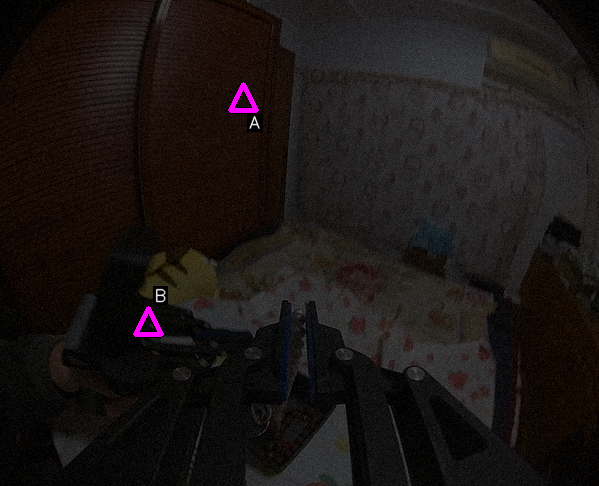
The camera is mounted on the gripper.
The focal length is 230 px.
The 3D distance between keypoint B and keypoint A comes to 45.5 inches.
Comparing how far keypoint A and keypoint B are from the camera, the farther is keypoint A.
